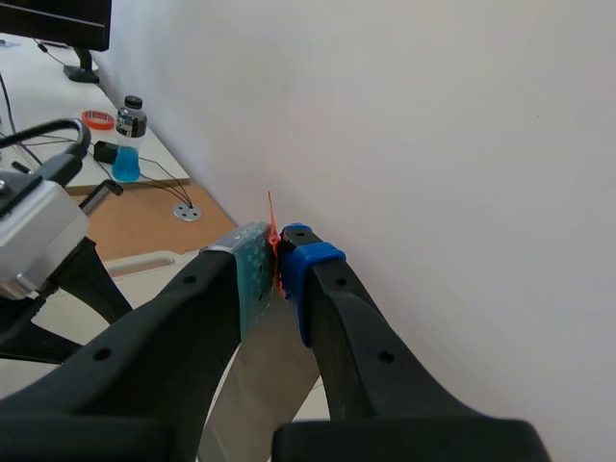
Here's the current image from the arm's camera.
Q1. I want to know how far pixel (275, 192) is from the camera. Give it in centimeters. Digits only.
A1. 90.8

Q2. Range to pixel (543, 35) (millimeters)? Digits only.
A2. 484

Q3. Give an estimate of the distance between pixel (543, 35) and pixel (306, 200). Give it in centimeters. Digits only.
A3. 51.3

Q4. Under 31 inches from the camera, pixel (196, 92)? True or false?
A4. False.

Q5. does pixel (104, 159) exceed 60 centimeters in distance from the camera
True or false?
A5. True.

